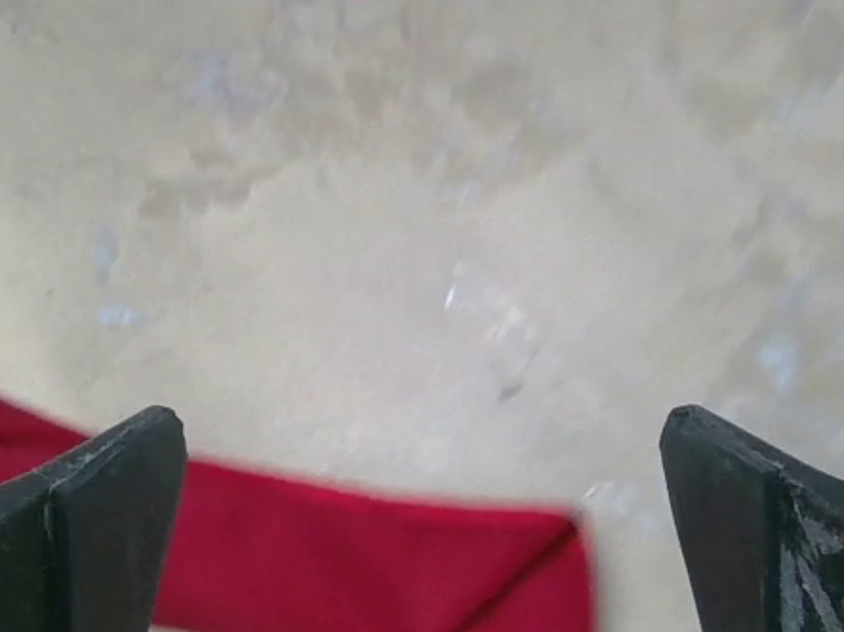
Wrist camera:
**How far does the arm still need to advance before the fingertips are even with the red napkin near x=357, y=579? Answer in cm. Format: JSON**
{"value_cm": 2.5}

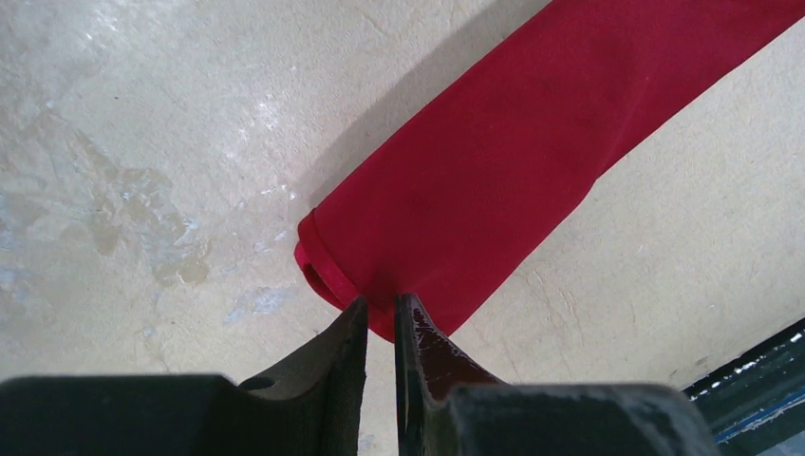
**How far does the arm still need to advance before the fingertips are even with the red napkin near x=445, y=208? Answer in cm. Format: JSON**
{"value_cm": 3.0}

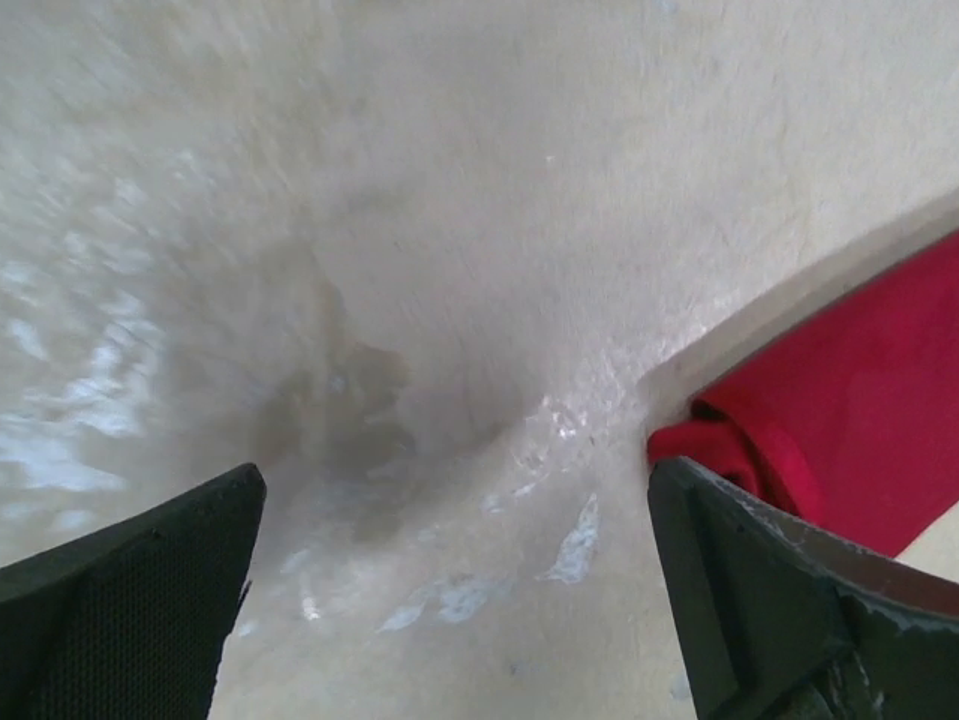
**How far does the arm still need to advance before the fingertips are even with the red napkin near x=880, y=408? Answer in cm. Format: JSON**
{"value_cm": 3.5}

